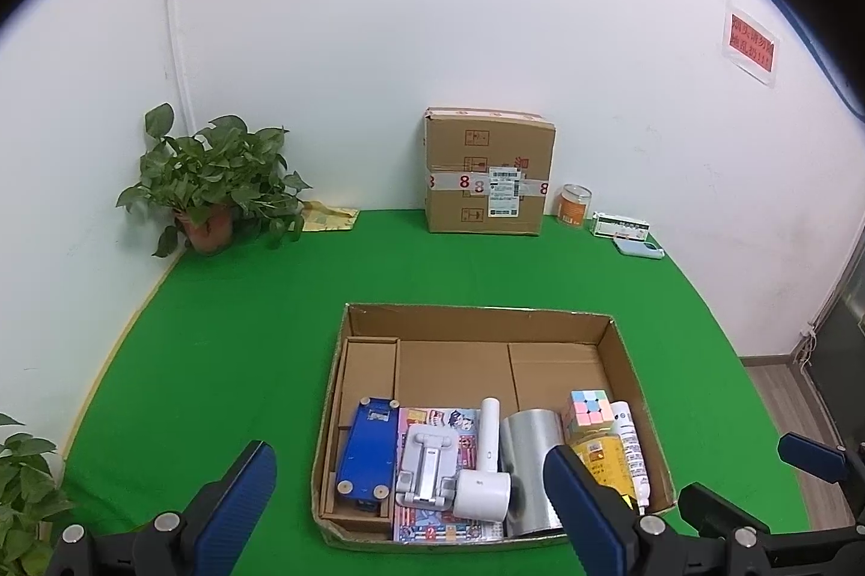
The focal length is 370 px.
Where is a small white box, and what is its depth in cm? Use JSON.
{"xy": [618, 224], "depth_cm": 84.4}
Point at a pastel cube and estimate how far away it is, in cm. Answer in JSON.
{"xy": [584, 409], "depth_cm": 43.6}
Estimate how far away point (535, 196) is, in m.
0.79
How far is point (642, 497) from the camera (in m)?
0.36
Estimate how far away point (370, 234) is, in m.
0.88
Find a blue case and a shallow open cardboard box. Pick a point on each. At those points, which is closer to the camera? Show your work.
Blue case: at (366, 455), depth ~ 42.0 cm
Shallow open cardboard box: at (478, 313), depth ~ 56.7 cm
Comparison: 42.0 < 56.7
Closer to the camera: blue case
